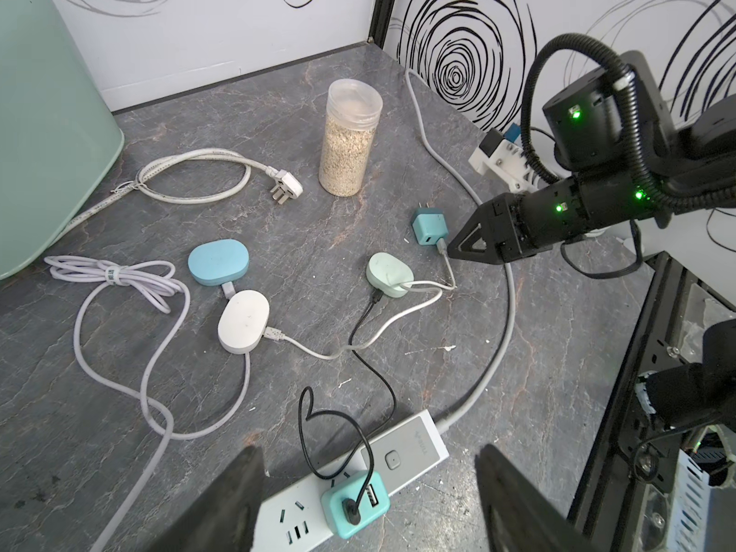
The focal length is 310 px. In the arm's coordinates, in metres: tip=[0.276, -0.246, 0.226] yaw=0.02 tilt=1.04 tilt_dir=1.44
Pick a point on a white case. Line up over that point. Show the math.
White case: at (244, 328)
Where the gripper would land: (308, 470)
Gap right in the image ≈ -0.072 m
Gap up in the image ≈ 0.110 m
Image right, in the arm's axes = (cos(yaw), sin(yaw)) = (cos(0.02), sin(0.02)) = (1.000, 0.020)
Image up, in the arm's axes = (-sin(yaw), cos(yaw)) = (-0.020, 1.000)
Move = gap right × image right + gap up × image up = -0.072 × (1.000, 0.020) + 0.110 × (-0.020, 1.000) = (-0.074, 0.109) m
New position = tip + move = (0.276, -0.246) + (-0.074, 0.109) = (0.202, -0.137) m
Distance to move = √((-0.074)² + 0.109²) = 0.132 m
Lined up already (within 0.02 m)? 0.132 ≥ 0.02, so no
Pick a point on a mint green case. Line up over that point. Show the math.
Mint green case: at (388, 275)
Where the gripper would land: (308, 470)
Gap right in the image ≈ 0.077 m
Gap up in the image ≈ 0.190 m
Image right, in the arm's axes = (cos(yaw), sin(yaw)) = (cos(0.02), sin(0.02)) = (1.000, 0.020)
Image up, in the arm's axes = (-sin(yaw), cos(yaw)) = (-0.020, 1.000)
Move = gap right × image right + gap up × image up = 0.077 × (1.000, 0.020) + 0.190 × (-0.020, 1.000) = (0.073, 0.192) m
New position = tip + move = (0.276, -0.246) + (0.073, 0.192) = (0.349, -0.054) m
Distance to move = √(0.073² + 0.192²) = 0.205 m
Lined up already (within 0.02 m)? 0.205 ≥ 0.02, so no
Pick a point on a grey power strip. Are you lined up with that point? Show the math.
Grey power strip: at (411, 447)
Where the gripper would land: (308, 470)
Gap right in the image ≈ 0.091 m
Gap up in the image ≈ 0.017 m
Image right, in the arm's axes = (cos(yaw), sin(yaw)) = (cos(0.02), sin(0.02)) = (1.000, 0.020)
Image up, in the arm's axes = (-sin(yaw), cos(yaw)) = (-0.020, 1.000)
Move = gap right × image right + gap up × image up = 0.091 × (1.000, 0.020) + 0.017 × (-0.020, 1.000) = (0.091, 0.019) m
New position = tip + move = (0.276, -0.246) + (0.091, 0.019) = (0.367, -0.227) m
Distance to move = √(0.091² + 0.019²) = 0.093 m
Lined up (within 0.02 m)? 0.093 ≥ 0.02, so no
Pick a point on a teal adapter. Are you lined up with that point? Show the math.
Teal adapter: at (337, 503)
Where the gripper would land: (308, 470)
Gap right in the image ≈ 0.019 m
Gap up in the image ≈ -0.019 m
Image right, in the arm's axes = (cos(yaw), sin(yaw)) = (cos(0.02), sin(0.02)) = (1.000, 0.020)
Image up, in the arm's axes = (-sin(yaw), cos(yaw)) = (-0.020, 1.000)
Move = gap right × image right + gap up × image up = 0.019 × (1.000, 0.020) + (-0.019) × (-0.020, 1.000) = (0.019, -0.019) m
New position = tip + move = (0.276, -0.246) + (0.019, -0.019) = (0.295, -0.265) m
Distance to move = √(0.019² + (-0.019)²) = 0.027 m
Lined up (within 0.02 m)? 0.027 ≥ 0.02, so no
